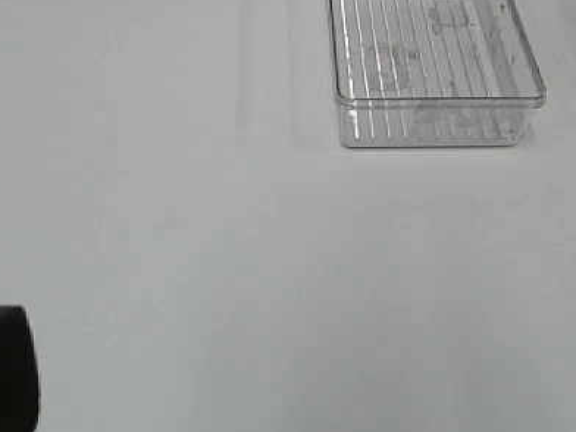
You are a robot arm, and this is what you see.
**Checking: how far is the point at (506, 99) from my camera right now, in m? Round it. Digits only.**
0.45

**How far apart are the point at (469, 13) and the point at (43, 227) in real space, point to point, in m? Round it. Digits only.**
0.35

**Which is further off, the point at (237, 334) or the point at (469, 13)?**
point at (469, 13)

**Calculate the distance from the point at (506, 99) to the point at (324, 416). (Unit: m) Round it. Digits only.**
0.22

